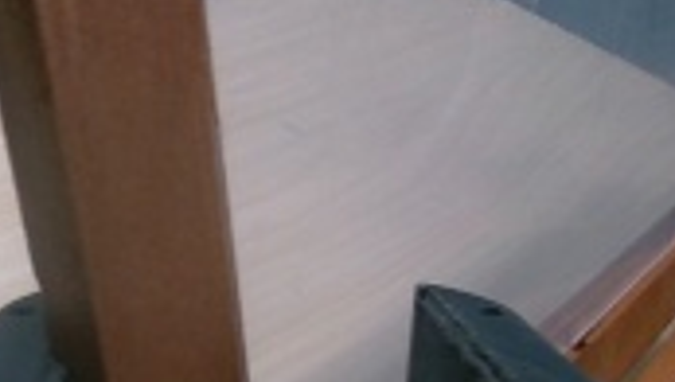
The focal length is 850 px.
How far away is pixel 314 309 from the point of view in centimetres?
10.1

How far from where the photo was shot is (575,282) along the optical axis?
19.3 centimetres

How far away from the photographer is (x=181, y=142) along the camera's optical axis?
0.240 ft

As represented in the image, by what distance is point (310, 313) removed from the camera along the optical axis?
0.100 meters

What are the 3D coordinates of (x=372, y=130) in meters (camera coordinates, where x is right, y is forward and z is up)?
(0.004, 0.109, 0.007)

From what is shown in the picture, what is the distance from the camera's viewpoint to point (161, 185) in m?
0.072

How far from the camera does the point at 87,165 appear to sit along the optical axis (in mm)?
65

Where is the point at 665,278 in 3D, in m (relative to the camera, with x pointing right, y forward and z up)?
(0.078, 0.225, -0.022)

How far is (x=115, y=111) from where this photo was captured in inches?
2.65

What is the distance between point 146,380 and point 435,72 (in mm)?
69

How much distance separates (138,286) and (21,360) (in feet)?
0.049

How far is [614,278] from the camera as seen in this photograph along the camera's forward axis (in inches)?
8.17

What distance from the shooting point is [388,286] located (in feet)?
0.388

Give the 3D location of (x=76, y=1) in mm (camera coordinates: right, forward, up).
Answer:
(-20, 63, 14)
